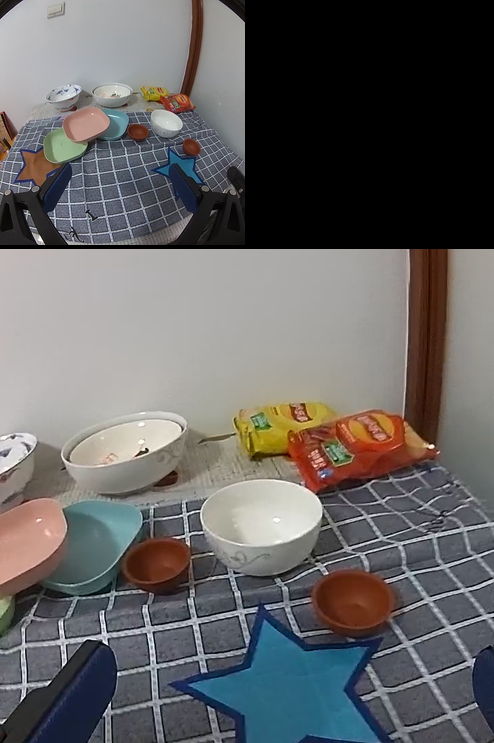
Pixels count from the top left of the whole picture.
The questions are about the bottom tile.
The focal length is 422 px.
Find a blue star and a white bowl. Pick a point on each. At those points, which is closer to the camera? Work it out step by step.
Blue star: at (287, 693), depth ≈ 30.9 cm
White bowl: at (262, 525), depth ≈ 46.1 cm
Comparison: 30.9 < 46.1
Closer to the camera: blue star
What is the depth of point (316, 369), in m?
0.722
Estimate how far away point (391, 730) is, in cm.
27.5
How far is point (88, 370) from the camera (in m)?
0.601
